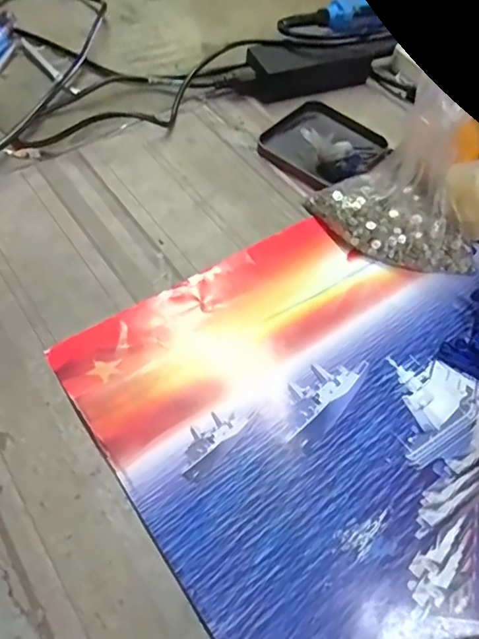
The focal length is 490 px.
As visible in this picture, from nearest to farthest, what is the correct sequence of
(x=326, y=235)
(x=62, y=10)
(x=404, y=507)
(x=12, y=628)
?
(x=12, y=628), (x=404, y=507), (x=326, y=235), (x=62, y=10)

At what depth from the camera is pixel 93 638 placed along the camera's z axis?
0.244 meters

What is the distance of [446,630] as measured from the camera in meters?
0.257

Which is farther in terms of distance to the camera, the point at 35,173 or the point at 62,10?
the point at 62,10

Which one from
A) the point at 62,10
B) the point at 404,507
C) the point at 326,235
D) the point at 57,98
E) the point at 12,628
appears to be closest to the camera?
the point at 12,628

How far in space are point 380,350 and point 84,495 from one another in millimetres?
220

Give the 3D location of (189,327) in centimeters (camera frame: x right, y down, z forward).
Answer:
(-3.6, 0.6, 35.7)

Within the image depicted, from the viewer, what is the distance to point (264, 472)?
297 millimetres

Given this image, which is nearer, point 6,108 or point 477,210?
point 477,210

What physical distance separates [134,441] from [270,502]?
0.090 meters

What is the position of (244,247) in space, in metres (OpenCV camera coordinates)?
(0.004, -0.060, 0.408)

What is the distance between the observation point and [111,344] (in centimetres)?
34.2

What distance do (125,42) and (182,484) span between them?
21.13 inches

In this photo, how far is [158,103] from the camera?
0.507 metres

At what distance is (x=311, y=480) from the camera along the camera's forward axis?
0.971 ft

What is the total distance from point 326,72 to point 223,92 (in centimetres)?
11.4

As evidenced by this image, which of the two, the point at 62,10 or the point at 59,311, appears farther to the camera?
the point at 62,10

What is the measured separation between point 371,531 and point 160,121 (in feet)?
1.373

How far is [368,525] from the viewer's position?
285mm

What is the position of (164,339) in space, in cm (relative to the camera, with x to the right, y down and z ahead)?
(-5.3, 1.4, 34.7)

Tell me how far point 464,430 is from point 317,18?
48.9 cm

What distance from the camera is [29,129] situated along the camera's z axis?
0.475 m

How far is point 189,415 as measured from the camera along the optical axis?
312mm
